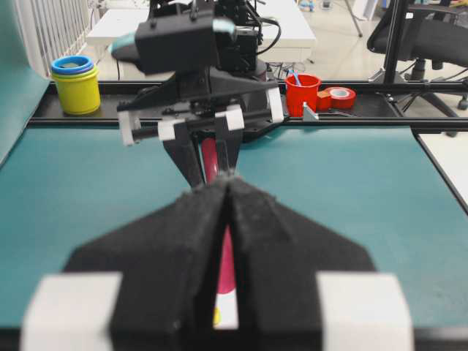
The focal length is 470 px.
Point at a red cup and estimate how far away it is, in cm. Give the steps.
Position in the image: (303, 92)
Endpoints: (286, 92), (317, 98)
Size in pixels = sqrt((317 - 286)^2 + (98 - 92)^2) = 32 px
True size: about 5.6 cm
Distance from the camera = focal length * true size / size in pixels = 470 * 5.6 / 32 = 82.2 cm
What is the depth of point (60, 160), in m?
0.708
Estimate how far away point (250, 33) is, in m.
0.720
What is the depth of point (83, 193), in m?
0.637
